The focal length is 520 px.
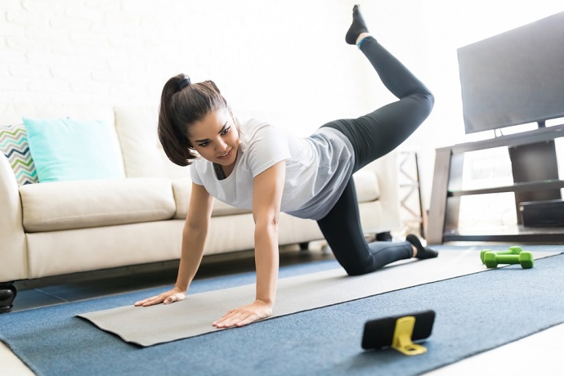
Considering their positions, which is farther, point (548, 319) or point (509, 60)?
point (509, 60)

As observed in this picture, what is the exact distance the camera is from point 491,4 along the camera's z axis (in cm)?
371

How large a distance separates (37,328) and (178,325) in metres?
0.50

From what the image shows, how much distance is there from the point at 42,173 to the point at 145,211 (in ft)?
2.19

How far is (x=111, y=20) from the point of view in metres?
3.38

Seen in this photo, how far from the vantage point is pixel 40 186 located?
6.82ft

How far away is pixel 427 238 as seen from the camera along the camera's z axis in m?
3.19

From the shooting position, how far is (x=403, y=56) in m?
4.38

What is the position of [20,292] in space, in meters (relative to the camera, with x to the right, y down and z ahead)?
(-1.37, 0.55, 2.72)

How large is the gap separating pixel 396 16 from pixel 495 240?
235 cm

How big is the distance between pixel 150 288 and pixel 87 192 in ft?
1.67

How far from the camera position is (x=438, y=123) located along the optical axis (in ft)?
13.6

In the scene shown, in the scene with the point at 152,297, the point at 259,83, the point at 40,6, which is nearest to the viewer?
the point at 152,297

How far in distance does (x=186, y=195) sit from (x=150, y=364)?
4.65 feet

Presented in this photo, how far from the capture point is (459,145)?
303 cm

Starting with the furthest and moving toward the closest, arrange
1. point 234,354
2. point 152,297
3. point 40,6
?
1. point 40,6
2. point 152,297
3. point 234,354

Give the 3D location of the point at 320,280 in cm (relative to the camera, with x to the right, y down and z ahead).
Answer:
(14, 35, 197)

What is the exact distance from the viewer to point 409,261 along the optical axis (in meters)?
2.32

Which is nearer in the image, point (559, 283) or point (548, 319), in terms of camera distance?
point (548, 319)

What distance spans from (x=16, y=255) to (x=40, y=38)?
1686 millimetres

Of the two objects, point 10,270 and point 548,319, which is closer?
point 548,319

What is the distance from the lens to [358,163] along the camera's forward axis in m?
1.92

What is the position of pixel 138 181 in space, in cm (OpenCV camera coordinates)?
(-64, -3, 230)
